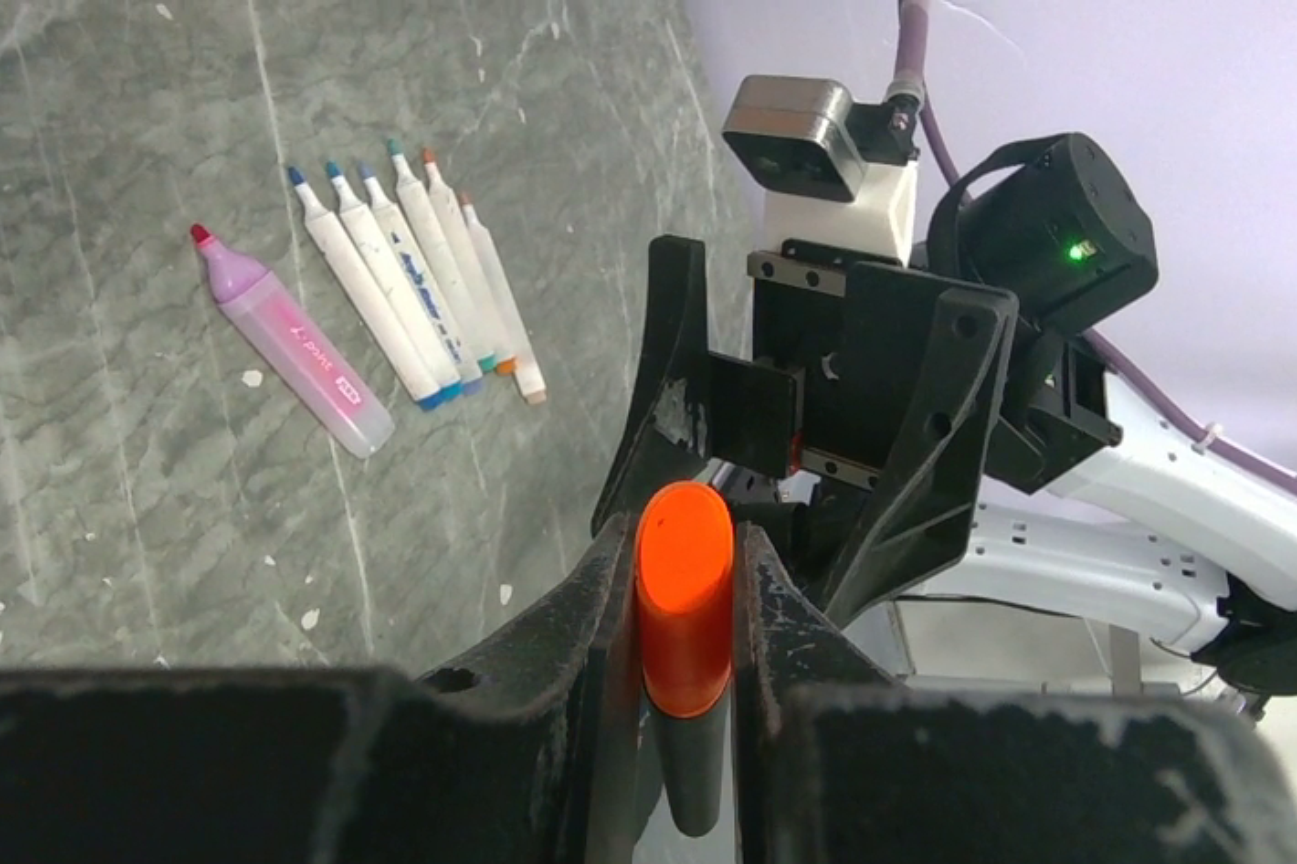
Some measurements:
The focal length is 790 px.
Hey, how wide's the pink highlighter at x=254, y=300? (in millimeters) 22
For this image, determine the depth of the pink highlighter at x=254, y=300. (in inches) 11.1
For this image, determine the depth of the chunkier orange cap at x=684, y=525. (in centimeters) 12.3
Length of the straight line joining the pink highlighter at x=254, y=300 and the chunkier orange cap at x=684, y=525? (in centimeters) 23.8
